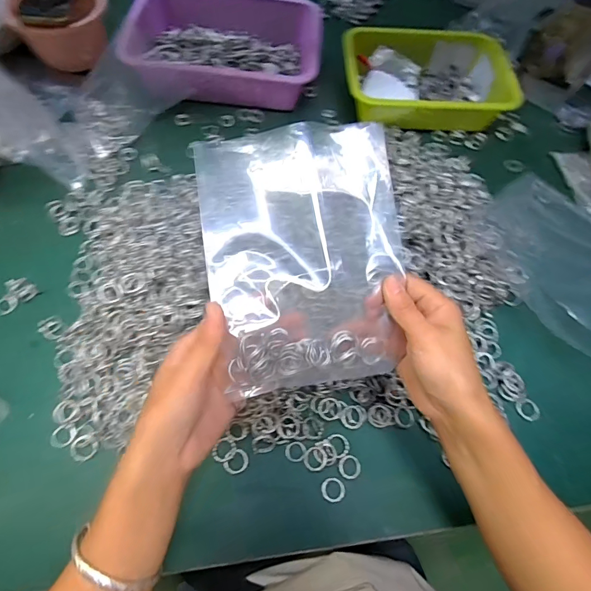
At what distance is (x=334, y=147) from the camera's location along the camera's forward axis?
300 mm

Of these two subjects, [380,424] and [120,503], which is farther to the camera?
[380,424]

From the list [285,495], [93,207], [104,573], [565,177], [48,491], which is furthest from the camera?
[565,177]

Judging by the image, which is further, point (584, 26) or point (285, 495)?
point (584, 26)

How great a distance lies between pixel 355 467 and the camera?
0.406m

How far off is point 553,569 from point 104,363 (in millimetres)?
444

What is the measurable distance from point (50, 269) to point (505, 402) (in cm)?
58.3

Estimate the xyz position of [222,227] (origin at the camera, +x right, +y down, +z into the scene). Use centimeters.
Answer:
(-5.2, -4.9, 28.1)

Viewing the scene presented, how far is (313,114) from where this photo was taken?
2.140 feet

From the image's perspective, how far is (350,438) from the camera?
0.417 meters

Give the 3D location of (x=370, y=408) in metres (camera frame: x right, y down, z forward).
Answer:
(0.084, 0.127, 0.435)

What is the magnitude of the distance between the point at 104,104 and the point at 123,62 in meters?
0.066

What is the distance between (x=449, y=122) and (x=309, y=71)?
0.259 m

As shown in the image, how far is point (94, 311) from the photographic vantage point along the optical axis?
1.446 feet

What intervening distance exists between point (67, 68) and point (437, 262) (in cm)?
68.8

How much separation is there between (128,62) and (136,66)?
0.013 metres

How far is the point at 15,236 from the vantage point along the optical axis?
0.513m

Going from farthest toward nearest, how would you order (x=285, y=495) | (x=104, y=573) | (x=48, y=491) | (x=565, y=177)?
1. (x=565, y=177)
2. (x=48, y=491)
3. (x=285, y=495)
4. (x=104, y=573)

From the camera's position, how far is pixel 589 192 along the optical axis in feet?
2.030

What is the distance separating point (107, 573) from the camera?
0.245m

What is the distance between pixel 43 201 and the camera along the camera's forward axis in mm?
534

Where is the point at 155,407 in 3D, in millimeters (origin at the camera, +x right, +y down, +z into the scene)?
(-89, 71, 247)

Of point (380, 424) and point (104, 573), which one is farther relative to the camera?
point (380, 424)
